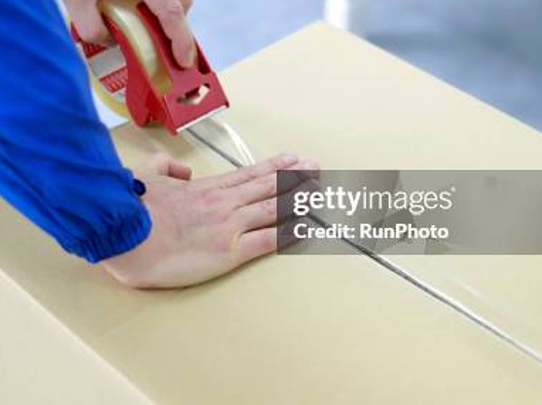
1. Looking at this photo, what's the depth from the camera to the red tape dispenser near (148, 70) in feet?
In camera coordinates, the red tape dispenser near (148, 70) has a depth of 5.0 ft.
